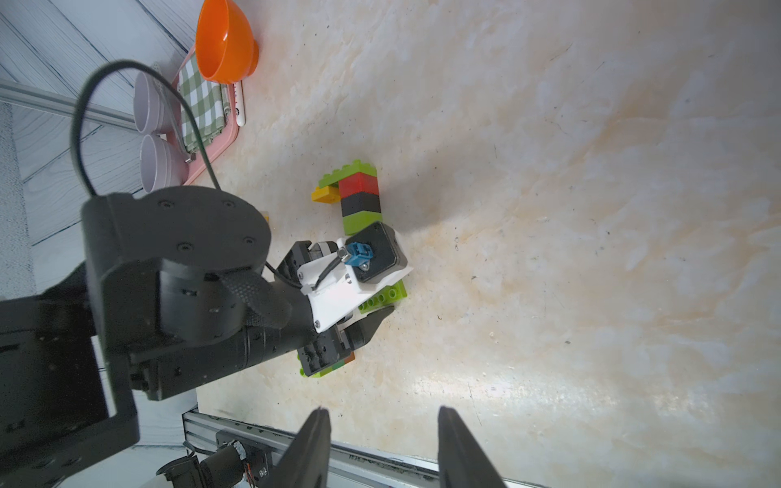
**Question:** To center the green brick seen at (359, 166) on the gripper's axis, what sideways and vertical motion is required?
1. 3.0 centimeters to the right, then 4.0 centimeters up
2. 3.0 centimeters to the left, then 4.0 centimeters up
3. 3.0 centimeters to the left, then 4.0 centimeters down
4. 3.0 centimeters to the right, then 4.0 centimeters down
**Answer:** 2

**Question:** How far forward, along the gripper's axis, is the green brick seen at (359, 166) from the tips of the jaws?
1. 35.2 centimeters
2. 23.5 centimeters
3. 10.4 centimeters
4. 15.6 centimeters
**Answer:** 2

